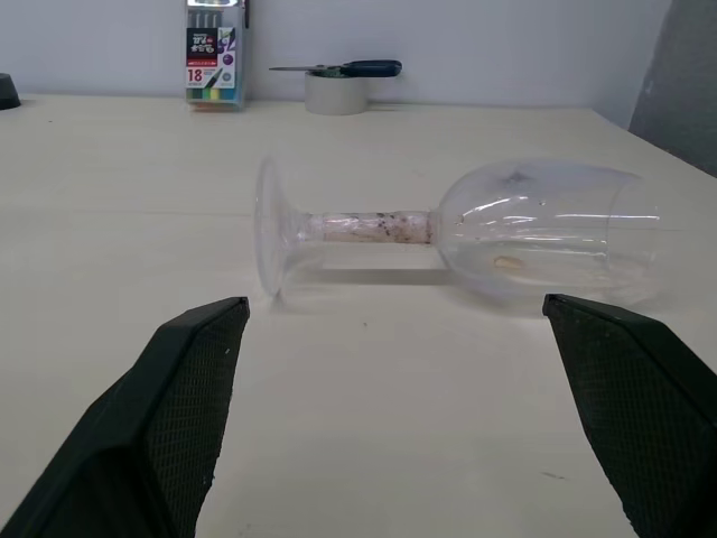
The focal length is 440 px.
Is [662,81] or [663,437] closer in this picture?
[663,437]

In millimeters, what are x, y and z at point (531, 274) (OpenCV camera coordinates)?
(90, 3, 223)

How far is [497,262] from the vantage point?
0.758 feet

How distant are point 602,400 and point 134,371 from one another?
0.264 feet

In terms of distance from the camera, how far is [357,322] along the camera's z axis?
0.208 meters

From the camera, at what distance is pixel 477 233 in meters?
0.234

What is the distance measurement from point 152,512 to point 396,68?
585 mm

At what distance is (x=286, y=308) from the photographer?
0.706ft

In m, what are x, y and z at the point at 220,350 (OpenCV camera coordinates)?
(-0.025, 0.015, 0.083)

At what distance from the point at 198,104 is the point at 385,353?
1.652 ft

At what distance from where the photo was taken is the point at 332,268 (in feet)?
0.805

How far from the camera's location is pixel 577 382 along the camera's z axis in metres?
0.090

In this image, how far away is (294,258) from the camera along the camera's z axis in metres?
0.249

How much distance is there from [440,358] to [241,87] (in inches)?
19.59

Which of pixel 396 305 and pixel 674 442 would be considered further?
pixel 396 305

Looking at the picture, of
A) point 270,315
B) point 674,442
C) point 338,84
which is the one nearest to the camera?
point 674,442

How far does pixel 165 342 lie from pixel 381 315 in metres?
0.149

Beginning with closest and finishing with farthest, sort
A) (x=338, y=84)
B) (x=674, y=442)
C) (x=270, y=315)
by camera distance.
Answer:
(x=674, y=442), (x=270, y=315), (x=338, y=84)

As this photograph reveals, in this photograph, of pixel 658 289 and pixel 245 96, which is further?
pixel 245 96

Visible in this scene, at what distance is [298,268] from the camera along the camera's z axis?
24.4 cm

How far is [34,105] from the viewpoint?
0.583 metres

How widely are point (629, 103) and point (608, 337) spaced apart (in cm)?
72.7

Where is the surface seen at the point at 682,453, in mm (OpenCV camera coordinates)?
(47, 26, 62)
